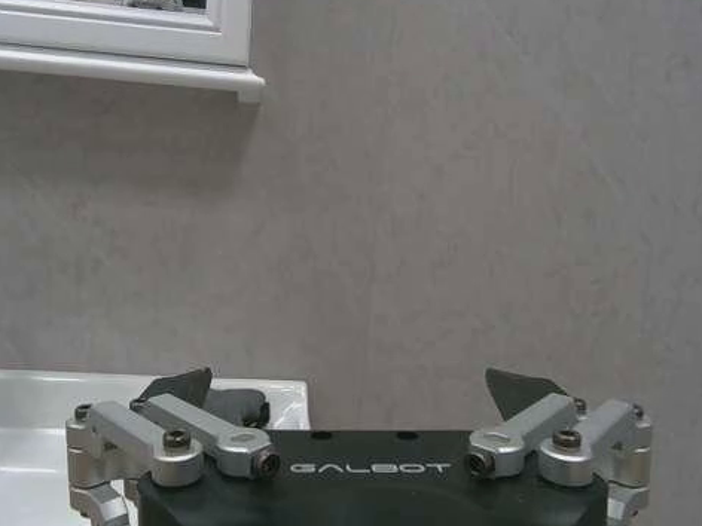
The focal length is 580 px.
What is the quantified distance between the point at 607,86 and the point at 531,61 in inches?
4.46

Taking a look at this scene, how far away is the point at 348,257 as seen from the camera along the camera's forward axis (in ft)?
2.531

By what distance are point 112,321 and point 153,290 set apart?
0.220 feet

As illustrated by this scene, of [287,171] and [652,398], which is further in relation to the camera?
[652,398]

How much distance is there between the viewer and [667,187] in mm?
824

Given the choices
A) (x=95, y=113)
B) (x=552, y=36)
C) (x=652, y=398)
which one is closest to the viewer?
(x=95, y=113)

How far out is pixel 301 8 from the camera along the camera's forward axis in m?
0.711

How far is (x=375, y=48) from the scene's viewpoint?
733 mm

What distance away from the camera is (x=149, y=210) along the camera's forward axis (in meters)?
0.717

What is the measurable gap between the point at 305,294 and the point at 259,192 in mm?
148

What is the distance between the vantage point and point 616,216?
0.819 metres

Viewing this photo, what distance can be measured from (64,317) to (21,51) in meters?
0.327

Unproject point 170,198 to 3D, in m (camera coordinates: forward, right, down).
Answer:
(0.719, -0.230, -0.082)

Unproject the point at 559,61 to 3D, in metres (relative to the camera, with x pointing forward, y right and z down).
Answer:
(0.772, 0.277, -0.268)

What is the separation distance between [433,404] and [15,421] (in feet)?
1.797

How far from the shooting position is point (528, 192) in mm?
795

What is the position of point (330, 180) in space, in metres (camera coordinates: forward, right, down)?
(0.751, -0.027, -0.107)

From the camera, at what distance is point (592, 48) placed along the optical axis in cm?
77.7

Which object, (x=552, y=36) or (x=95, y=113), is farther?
(x=552, y=36)

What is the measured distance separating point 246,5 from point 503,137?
377 millimetres

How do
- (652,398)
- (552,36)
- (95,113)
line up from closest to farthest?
(95,113) → (552,36) → (652,398)

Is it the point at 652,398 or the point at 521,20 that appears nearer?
the point at 521,20

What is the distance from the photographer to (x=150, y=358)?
74.7 centimetres
